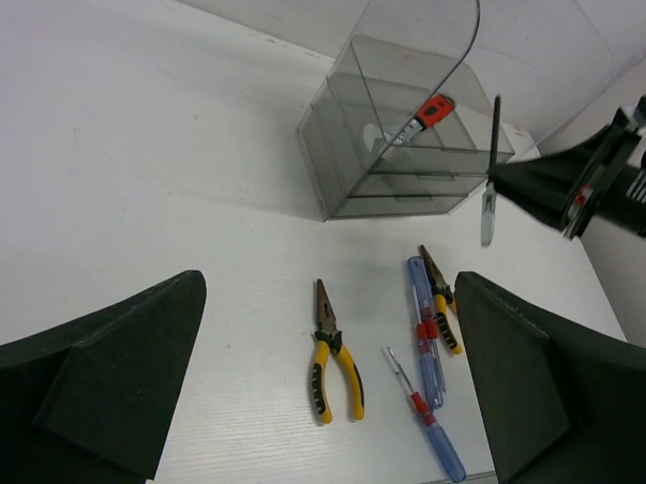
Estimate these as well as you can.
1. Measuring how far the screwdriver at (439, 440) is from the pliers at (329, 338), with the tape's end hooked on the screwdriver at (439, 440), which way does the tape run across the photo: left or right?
left
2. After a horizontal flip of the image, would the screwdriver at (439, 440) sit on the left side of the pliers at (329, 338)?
yes
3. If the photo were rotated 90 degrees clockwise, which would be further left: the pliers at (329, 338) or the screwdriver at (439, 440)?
the screwdriver
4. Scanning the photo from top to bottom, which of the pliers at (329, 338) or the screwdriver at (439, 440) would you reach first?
the pliers
